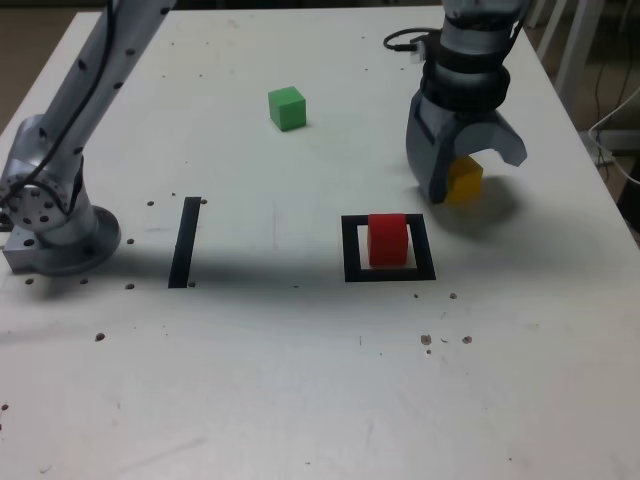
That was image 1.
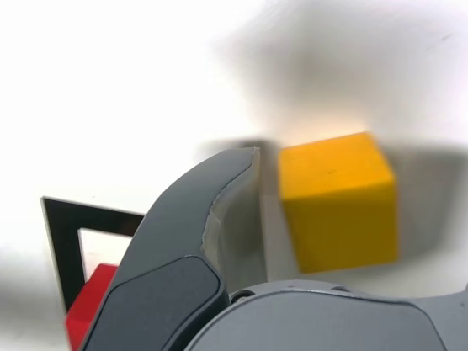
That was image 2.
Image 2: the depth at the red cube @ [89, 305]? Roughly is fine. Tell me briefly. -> 0.17 meters or so.
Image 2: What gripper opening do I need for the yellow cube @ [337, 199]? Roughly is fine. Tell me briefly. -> Close to 0.04 meters.
